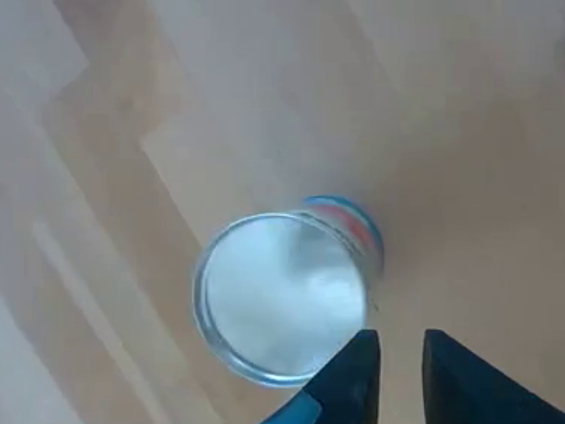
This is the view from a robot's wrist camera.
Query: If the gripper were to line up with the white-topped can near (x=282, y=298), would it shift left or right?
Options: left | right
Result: left
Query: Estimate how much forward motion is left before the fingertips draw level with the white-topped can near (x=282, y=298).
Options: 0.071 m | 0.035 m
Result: 0.071 m
